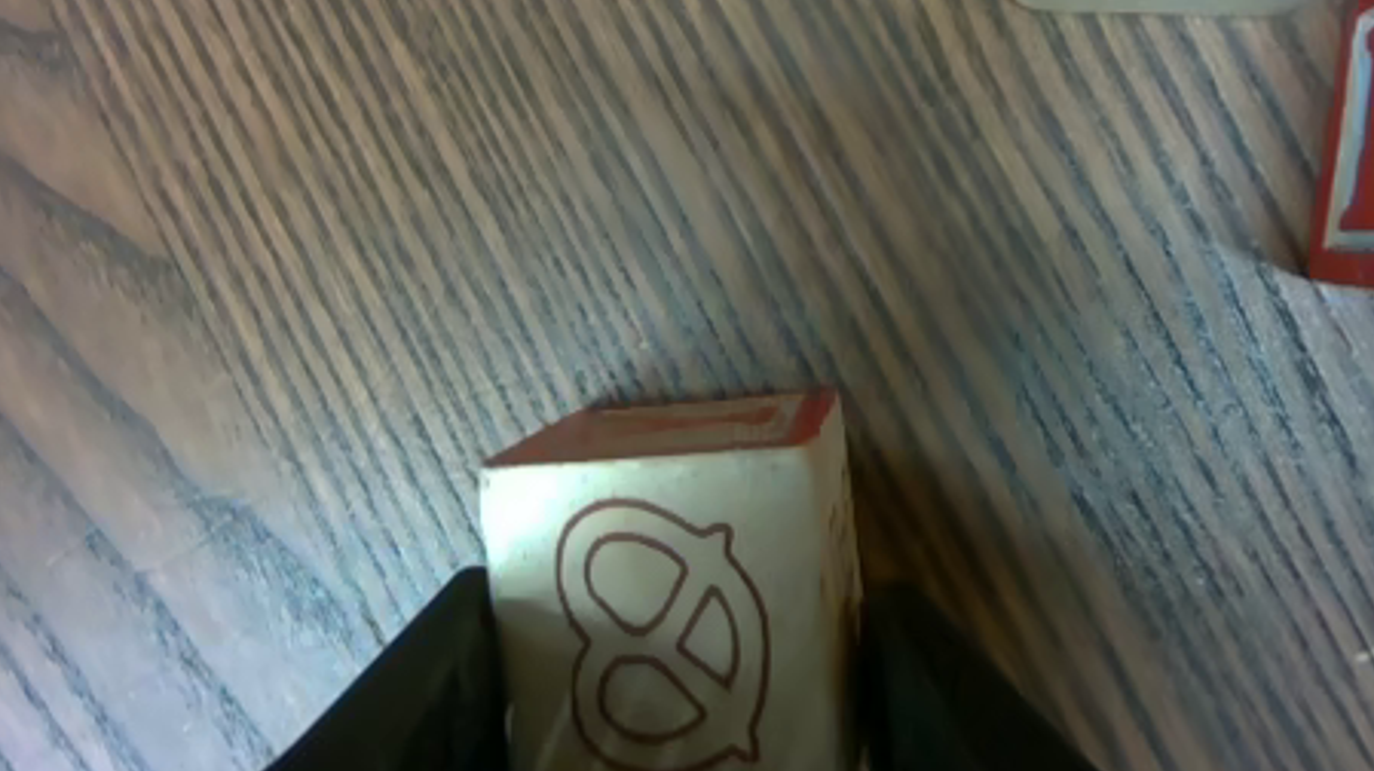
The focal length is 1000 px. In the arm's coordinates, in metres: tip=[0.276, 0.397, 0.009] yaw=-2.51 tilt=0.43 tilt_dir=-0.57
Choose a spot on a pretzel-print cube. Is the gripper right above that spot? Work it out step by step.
Pretzel-print cube: at (659, 604)
Spot straight below the gripper: (711, 627)
Offset right in the image: about -0.003 m
Offset up in the image: about 0.006 m
Image right, in the arm's axes = (cos(yaw), sin(yaw)) = (cos(-2.51), sin(-2.51)) = (-0.807, -0.590)
Image up, in the arm's axes = (-sin(yaw), cos(yaw)) = (0.590, -0.807)
Move = offset right * image right + offset up * image up = -0.003 * (-0.807, -0.590) + 0.006 * (0.590, -0.807) = (0.006, -0.003) m
New position = tip + move = (0.276, 0.397) + (0.006, -0.003) = (0.282, 0.394) m
Length of the move = sqrt(0.006^2 + (-0.003)^2) = 0.007 m
Lined up (within 0.02 m)? 0.007 < 0.02, so yes
